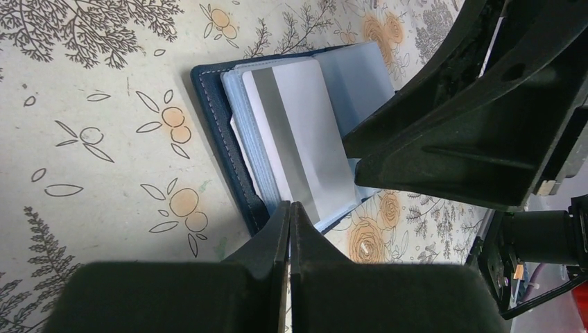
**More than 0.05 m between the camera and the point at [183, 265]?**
nope

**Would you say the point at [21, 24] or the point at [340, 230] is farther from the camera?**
the point at [340, 230]

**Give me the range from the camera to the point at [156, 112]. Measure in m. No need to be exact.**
0.12 m

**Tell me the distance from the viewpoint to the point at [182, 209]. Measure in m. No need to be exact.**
0.12 m

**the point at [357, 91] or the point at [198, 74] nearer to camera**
the point at [198, 74]

